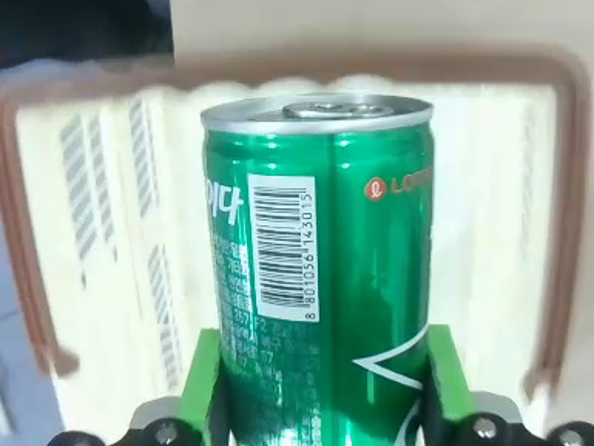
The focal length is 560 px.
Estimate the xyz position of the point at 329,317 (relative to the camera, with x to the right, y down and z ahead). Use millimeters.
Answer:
(6, 19, 109)

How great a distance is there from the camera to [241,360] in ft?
0.391

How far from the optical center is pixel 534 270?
0.775 feet

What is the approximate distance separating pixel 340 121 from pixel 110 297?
266mm

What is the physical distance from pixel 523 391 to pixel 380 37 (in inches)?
10.09

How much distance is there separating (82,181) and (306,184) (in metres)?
0.229

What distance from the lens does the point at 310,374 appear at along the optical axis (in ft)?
0.370

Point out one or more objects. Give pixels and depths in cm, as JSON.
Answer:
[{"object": "green can", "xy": [320, 295], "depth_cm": 10.8}]

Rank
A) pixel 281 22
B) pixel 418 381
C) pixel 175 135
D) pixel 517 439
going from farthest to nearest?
pixel 175 135 > pixel 281 22 > pixel 418 381 > pixel 517 439

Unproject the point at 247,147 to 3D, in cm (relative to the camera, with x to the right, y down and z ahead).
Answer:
(-0.9, -1.4, 10.4)

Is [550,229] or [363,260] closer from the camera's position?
[363,260]

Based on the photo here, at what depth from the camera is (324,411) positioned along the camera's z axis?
0.115 meters

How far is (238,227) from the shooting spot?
0.360ft

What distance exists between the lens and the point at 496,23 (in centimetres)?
36.4

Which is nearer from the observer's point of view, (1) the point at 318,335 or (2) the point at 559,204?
(1) the point at 318,335

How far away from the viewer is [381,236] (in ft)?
0.352

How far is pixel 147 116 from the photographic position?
15.15 inches

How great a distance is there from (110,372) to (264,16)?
0.266 meters
